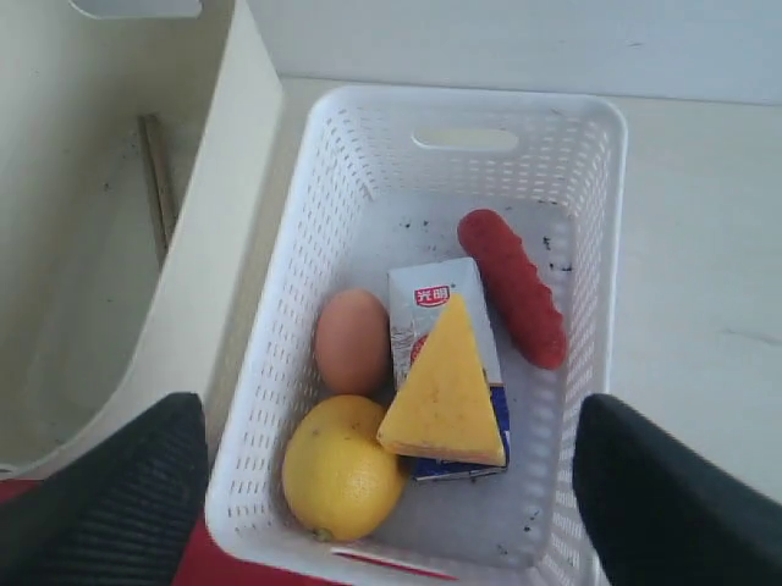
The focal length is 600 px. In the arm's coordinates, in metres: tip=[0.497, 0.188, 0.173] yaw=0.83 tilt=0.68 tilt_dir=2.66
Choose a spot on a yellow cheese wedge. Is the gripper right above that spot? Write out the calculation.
Yellow cheese wedge: at (441, 418)
Where the gripper would land: (451, 447)
Gap right in the image ~ -0.003 m
Gap up in the image ~ 0.011 m
Image right, in the arm's axes = (cos(yaw), sin(yaw)) = (cos(0.83), sin(0.83)) = (0.675, 0.738)
Image up, in the arm's axes = (-sin(yaw), cos(yaw)) = (-0.738, 0.675)
Move = gap right * image right + gap up * image up = -0.003 * (0.675, 0.738) + 0.011 * (-0.738, 0.675) = (-0.010, 0.005) m
Goal = tip + move = (0.497, 0.188) + (-0.010, 0.005) = (0.487, 0.193) m
Distance to move = sqrt((-0.010)**2 + 0.005**2) = 0.011 m
Lined up (within 0.02 m)? 0.011 < 0.02, so yes
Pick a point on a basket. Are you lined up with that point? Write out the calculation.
Basket: at (397, 161)
Where the gripper would land: (451, 447)
Gap right in the image ~ -0.032 m
Gap up in the image ~ 0.156 m
Image right, in the arm's axes = (cos(yaw), sin(yaw)) = (cos(0.83), sin(0.83)) = (0.675, 0.738)
Image up, in the arm's axes = (-sin(yaw), cos(yaw)) = (-0.738, 0.675)
Move = gap right * image right + gap up * image up = -0.032 * (0.675, 0.738) + 0.156 * (-0.738, 0.675) = (-0.137, 0.082) m
Goal = tip + move = (0.497, 0.188) + (-0.137, 0.082) = (0.360, 0.270) m
Distance to move = sqrt((-0.137)**2 + 0.082**2) = 0.160 m
Lined up (within 0.02 m)? 0.160 >= 0.02, so no
